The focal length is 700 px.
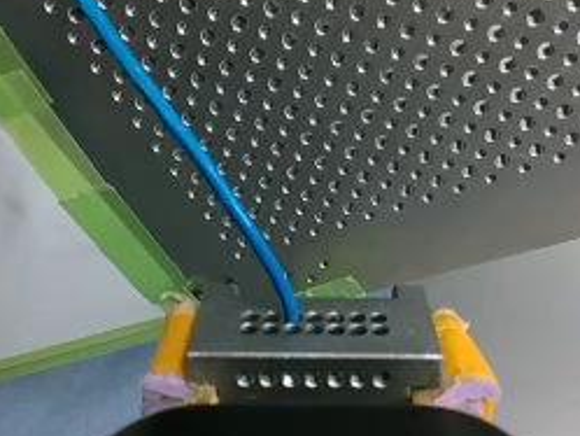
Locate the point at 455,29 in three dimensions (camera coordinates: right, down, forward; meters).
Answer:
(0.086, -0.098, 0.364)

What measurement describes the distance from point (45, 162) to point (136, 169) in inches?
2.35

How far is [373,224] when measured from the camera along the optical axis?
1.511 ft

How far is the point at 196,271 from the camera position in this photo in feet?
1.68

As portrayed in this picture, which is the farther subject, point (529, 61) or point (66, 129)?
point (66, 129)

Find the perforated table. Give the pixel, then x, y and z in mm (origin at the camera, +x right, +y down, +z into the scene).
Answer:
[532,103], at (134, -63, 388)

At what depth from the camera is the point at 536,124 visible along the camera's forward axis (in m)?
0.40

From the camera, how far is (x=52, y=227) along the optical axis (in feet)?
1.64

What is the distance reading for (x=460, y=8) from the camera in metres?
0.36

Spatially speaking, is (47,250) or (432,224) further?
(47,250)

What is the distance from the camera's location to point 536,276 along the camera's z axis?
59.8 cm

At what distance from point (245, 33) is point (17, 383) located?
1.627 feet

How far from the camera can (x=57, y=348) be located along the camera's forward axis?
60.9cm

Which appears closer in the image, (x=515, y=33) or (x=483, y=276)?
(x=515, y=33)

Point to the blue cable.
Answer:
[168, 115]

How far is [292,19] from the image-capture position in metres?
0.37

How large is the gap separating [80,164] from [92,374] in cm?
32.0

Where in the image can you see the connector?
[310,353]

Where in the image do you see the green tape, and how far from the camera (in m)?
(43,148), 0.451 m

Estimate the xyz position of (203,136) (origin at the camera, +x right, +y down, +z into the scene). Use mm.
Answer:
(-52, -50, 429)

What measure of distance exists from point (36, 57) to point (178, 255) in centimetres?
16.6
